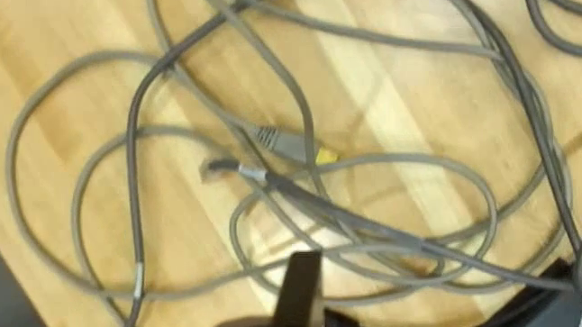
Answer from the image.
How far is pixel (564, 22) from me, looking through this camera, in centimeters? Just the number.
35.0

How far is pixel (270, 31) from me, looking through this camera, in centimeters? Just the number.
41.7

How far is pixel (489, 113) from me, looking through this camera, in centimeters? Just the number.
37.2

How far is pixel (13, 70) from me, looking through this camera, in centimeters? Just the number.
49.6

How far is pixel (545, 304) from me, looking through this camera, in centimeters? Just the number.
37.2

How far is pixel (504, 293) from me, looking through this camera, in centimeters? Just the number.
38.6

